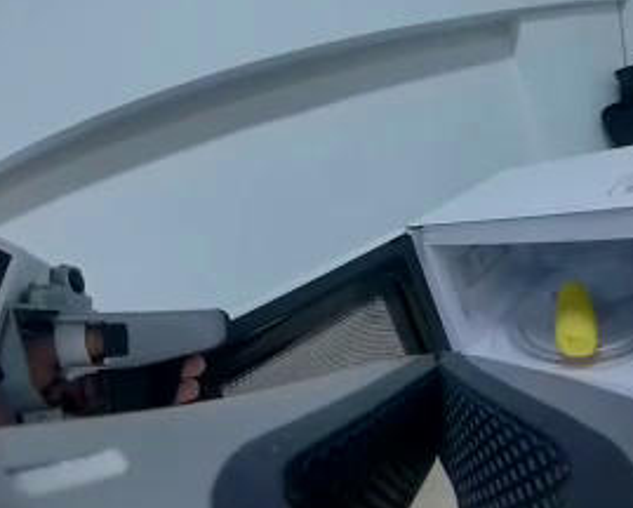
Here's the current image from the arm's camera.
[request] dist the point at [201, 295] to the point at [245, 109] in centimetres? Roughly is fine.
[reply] 64
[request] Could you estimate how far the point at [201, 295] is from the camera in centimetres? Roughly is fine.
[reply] 128
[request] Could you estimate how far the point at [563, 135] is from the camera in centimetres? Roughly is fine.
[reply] 109
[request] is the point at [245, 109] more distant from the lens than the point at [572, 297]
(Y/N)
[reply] Y
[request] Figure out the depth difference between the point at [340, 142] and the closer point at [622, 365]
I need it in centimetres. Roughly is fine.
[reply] 88
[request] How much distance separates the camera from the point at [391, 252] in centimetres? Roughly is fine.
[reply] 44
